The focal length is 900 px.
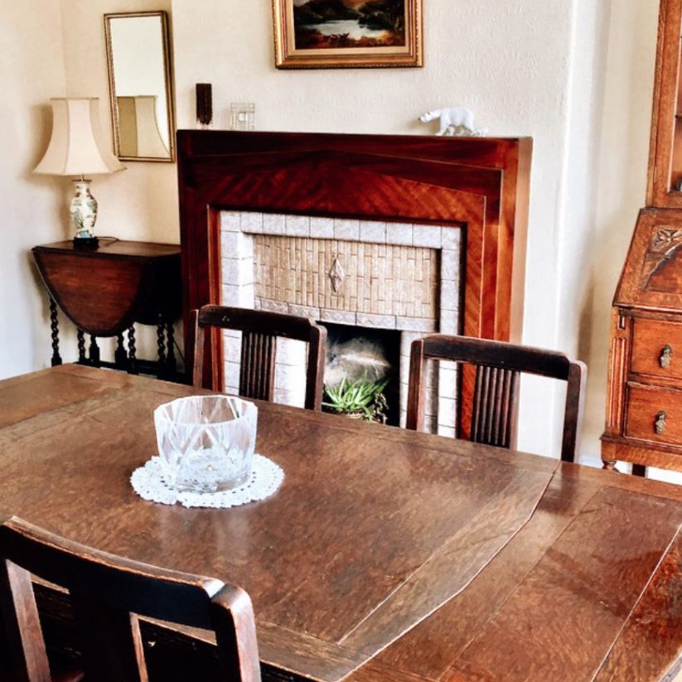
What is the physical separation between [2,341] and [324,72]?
205 centimetres

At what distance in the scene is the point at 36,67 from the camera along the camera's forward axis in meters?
4.24

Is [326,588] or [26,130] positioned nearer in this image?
[326,588]

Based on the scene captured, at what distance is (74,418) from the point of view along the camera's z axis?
6.54 feet

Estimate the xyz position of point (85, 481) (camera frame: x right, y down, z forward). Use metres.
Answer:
(-0.47, 0.26, 1.65)

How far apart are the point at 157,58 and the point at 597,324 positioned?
2.27m

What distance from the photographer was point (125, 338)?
4442 mm

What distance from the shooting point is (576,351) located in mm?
3508

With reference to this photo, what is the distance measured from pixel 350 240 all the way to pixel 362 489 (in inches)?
73.5

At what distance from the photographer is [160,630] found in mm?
1185

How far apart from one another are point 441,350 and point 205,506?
72 centimetres

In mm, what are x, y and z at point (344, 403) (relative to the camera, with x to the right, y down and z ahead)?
(13, 250, 3621)

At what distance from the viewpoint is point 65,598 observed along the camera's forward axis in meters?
1.26

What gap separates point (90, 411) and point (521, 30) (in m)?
2.00

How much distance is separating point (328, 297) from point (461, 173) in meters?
0.74

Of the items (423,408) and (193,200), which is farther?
(193,200)

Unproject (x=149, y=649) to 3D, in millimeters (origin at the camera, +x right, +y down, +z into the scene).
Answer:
(-270, 434, 1272)

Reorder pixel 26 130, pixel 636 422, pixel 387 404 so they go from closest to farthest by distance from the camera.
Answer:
1. pixel 636 422
2. pixel 387 404
3. pixel 26 130

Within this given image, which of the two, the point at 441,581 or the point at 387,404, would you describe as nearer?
the point at 441,581

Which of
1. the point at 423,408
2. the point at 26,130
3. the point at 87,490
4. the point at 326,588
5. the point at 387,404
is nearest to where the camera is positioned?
the point at 326,588

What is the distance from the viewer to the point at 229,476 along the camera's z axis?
5.28 feet

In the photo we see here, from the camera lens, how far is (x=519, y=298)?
320 cm

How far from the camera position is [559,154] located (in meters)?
3.09
